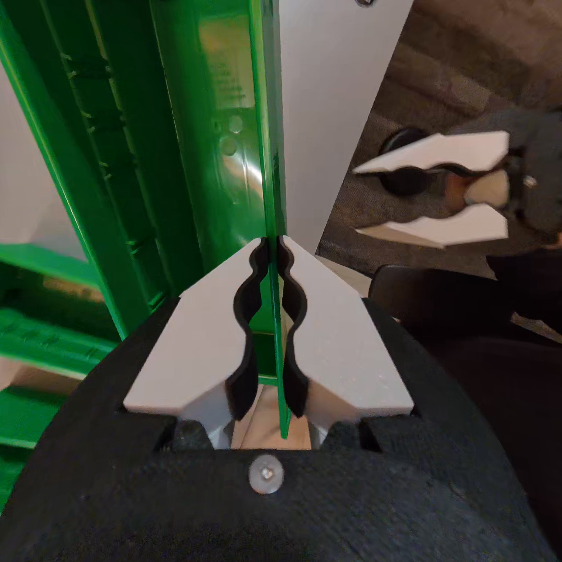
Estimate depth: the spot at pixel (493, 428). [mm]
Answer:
350 mm or so.
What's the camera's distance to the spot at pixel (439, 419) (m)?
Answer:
0.065 m or so.
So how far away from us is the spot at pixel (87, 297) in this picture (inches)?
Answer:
Roughly 15.7 in.
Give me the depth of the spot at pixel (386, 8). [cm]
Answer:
Maybe 37.6 cm.
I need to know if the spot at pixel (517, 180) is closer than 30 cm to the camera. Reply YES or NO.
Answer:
YES
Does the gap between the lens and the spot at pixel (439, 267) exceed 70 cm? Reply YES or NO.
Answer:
YES
